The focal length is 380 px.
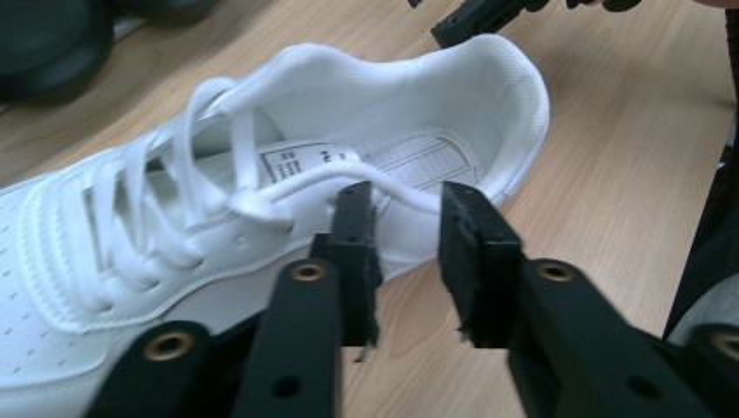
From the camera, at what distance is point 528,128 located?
0.437 ft

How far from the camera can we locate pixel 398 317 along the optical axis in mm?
202

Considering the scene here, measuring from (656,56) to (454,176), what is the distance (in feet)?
0.878

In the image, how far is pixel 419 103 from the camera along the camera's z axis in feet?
0.570

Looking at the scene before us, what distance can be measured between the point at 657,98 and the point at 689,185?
0.078 metres

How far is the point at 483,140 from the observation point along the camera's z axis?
0.178 m

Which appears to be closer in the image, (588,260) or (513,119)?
(513,119)

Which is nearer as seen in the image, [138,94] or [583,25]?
[138,94]

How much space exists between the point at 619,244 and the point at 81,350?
28.1cm

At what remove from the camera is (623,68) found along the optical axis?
30.9 centimetres

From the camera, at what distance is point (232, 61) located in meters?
0.243

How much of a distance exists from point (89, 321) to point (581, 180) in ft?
0.906

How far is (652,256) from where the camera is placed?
245 mm

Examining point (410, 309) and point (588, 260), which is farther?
point (588, 260)

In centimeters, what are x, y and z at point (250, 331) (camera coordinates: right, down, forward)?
(-2.1, 2.2, 6.7)

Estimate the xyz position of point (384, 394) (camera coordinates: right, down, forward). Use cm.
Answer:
(0.7, 9.2, 18.6)

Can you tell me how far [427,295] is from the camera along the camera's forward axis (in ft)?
0.686
